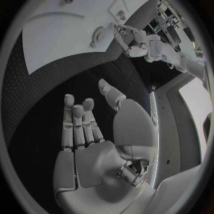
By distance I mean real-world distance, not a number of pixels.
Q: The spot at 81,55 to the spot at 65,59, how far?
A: Just about 3 inches.
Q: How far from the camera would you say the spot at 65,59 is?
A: Estimated at 6 inches.
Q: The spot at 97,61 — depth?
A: I'd estimate 15 inches.
